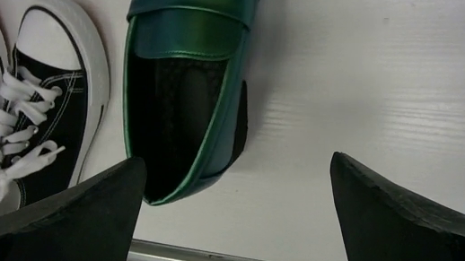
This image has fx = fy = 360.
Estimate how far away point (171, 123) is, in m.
0.256
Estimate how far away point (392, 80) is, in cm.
27.6
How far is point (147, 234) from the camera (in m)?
0.397
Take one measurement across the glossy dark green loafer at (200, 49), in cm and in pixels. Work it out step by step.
True span ≈ 8.1 cm
Edge pixels: (126, 38), (246, 57)
Span in pixels = √((246 - 126)² + (57 - 38)²) = 121 px
